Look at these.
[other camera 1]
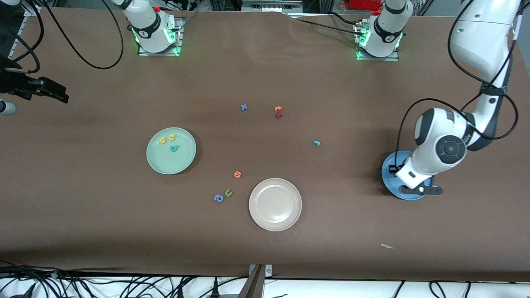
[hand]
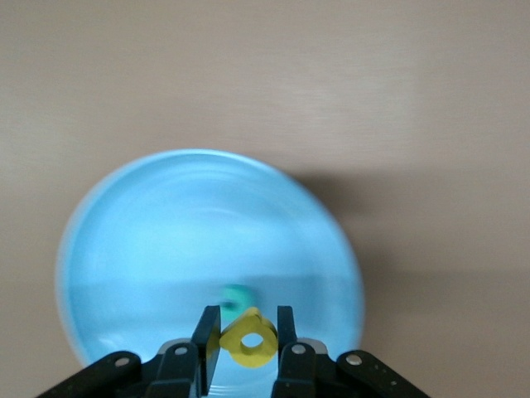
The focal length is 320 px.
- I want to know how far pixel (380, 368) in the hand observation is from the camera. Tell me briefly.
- About 10.4 centimetres from the camera.
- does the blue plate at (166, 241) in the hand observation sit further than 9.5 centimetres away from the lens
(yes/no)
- Yes
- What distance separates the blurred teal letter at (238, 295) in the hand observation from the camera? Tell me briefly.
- About 22.0 centimetres from the camera.
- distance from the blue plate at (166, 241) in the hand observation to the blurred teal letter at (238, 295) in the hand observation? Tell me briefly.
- ~6.3 centimetres
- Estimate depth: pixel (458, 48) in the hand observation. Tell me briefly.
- Roughly 18.9 centimetres.
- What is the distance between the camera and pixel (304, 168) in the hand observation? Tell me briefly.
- Looks like 21.1 centimetres.
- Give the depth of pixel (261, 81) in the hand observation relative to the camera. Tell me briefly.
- It's about 20.6 centimetres away.
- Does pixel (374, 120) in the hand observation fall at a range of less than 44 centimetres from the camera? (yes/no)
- Yes
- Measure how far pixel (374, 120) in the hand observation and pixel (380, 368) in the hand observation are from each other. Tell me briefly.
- approx 14.6 centimetres
